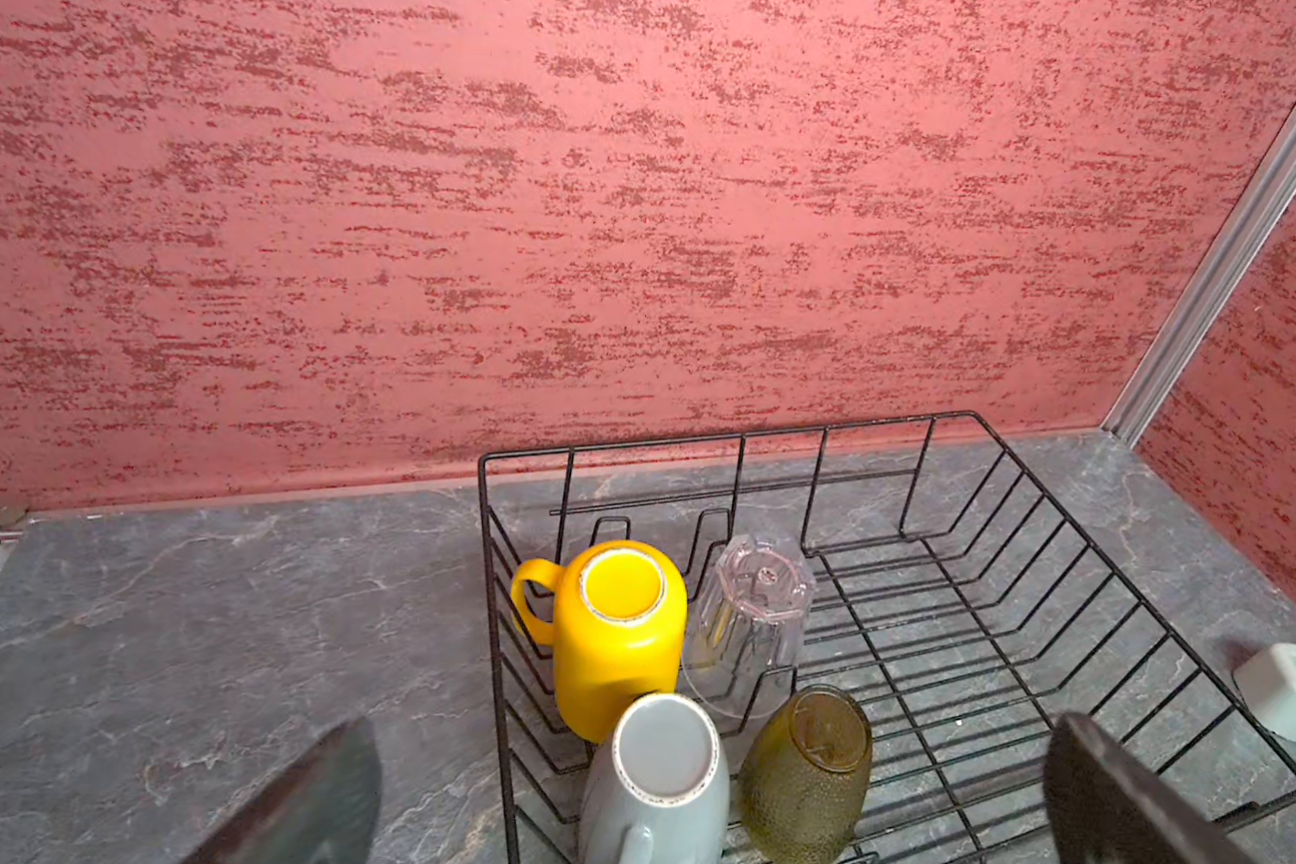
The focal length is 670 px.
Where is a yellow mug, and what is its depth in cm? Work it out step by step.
Location: (613, 634)
Opposite edges: (554, 655), (686, 599)
Size in the image = √((686 - 554)² + (655 - 599)²) = 143 px
Physical size ≈ 8.0 cm
Distance = focal length × physical size / size in the image = 670 × 8.0 / 143 = 37.5 cm
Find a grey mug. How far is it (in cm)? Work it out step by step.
Location: (653, 817)
Opposite edges: (579, 833), (723, 833)
Size in the image = 723 - 579 = 144 px
Physical size ≈ 7.0 cm
Distance = focal length × physical size / size in the image = 670 × 7.0 / 144 = 32.6 cm
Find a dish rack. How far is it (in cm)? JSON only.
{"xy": [979, 626], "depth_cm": 59.0}
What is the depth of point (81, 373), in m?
0.481
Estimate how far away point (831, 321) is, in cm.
66.6
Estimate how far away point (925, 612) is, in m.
0.591
